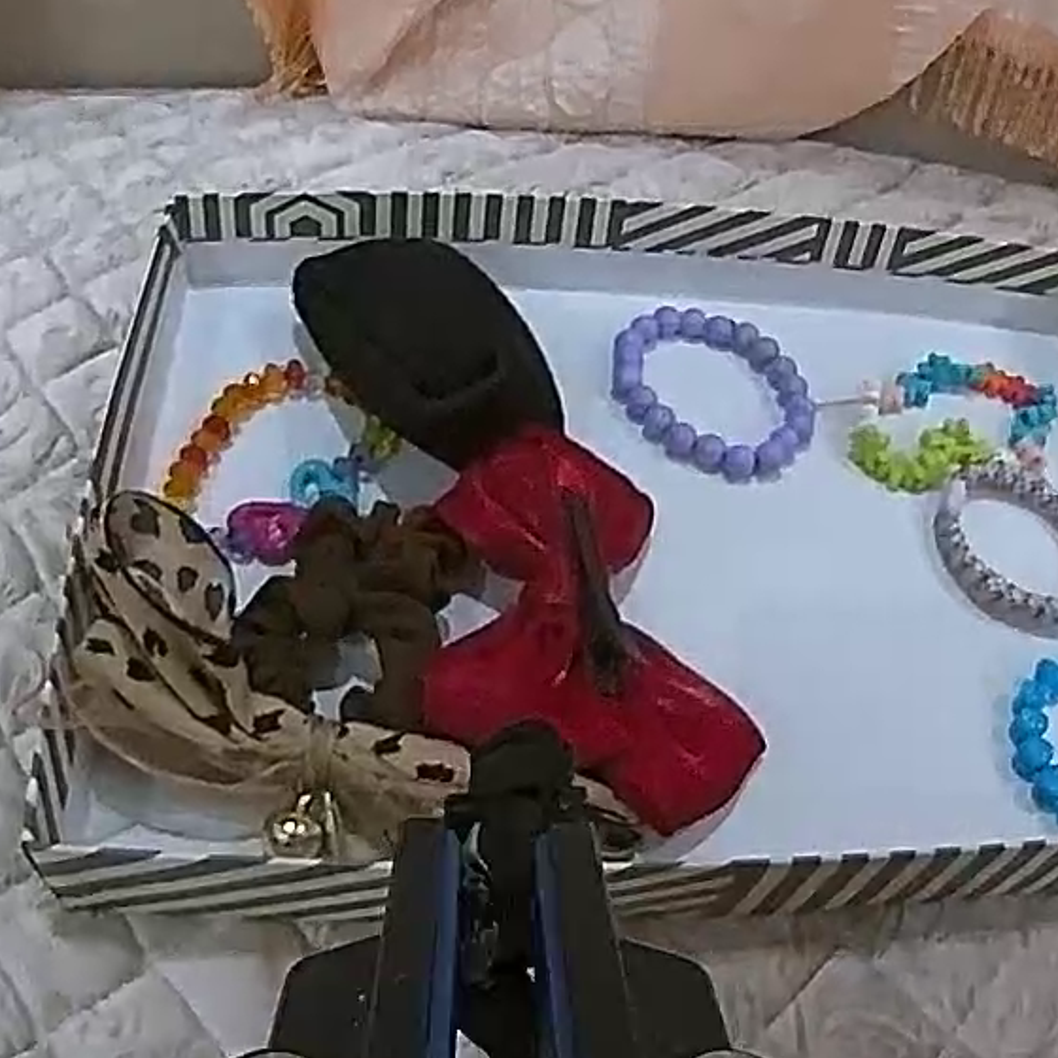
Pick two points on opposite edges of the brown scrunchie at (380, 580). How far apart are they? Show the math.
Actual span ≈ 4.3 cm
Opposite edges: (272, 577), (440, 633)
Apparent span = √((440 - 272)² + (633 - 577)²) = 177 px
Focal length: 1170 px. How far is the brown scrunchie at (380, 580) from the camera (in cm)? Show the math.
Distance = focal length · actual span / apparent span = 1170 · 4.3 / 177 = 28.4 cm
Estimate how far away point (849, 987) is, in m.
0.247
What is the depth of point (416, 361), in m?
0.309
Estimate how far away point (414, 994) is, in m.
0.089
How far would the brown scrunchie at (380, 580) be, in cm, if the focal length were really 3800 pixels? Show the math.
Distance = focal length · actual span / apparent span = 3800 · 4.3 / 177 = 92.3 cm
